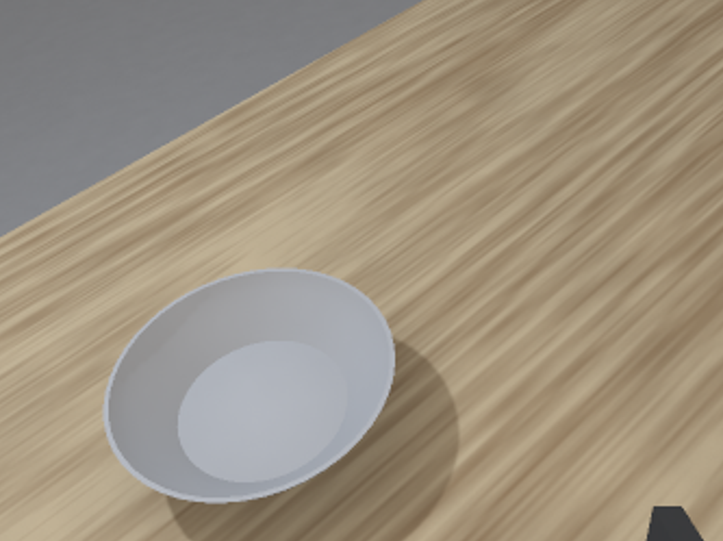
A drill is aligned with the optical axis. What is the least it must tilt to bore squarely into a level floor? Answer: 48 deg
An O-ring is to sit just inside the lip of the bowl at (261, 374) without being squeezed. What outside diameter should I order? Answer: 116 mm
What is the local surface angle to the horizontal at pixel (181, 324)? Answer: 51 deg
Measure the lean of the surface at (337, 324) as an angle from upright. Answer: 43 deg
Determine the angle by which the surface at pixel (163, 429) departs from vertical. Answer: 45 deg
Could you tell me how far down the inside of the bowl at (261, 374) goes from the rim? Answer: 24 mm
